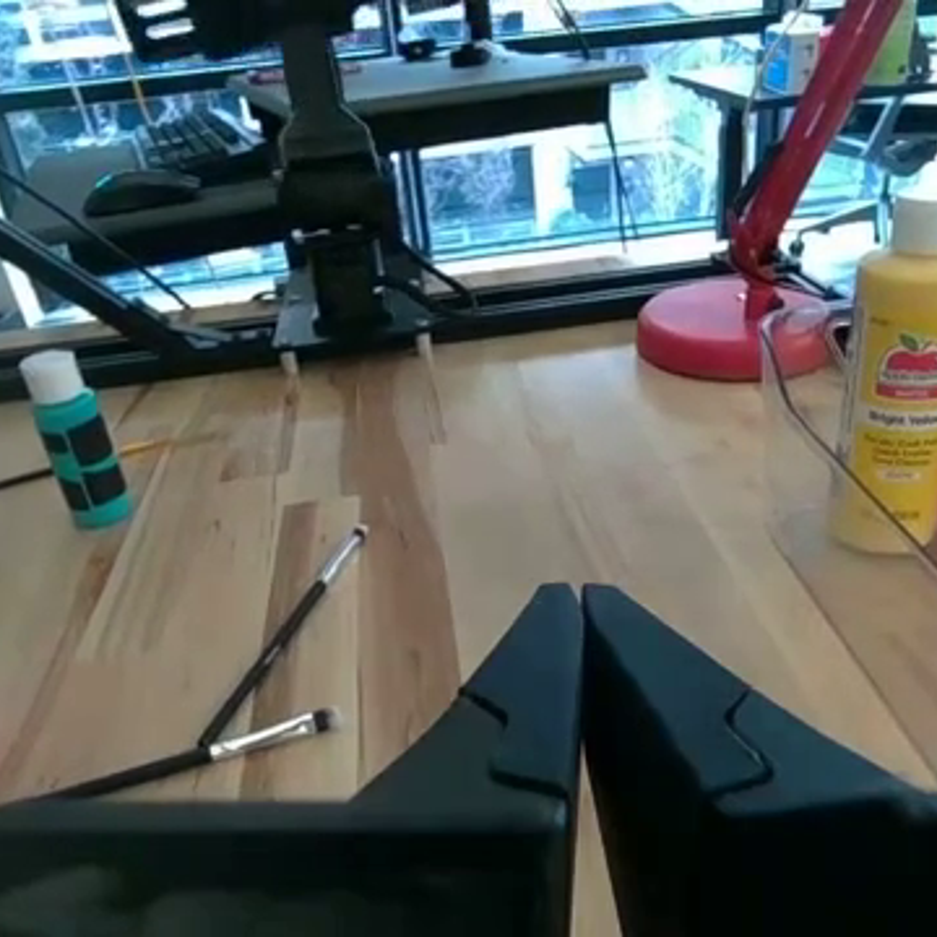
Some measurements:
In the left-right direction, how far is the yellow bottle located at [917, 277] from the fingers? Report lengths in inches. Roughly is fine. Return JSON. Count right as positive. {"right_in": 6}
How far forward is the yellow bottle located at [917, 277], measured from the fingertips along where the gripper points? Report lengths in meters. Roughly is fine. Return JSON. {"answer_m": 0.25}
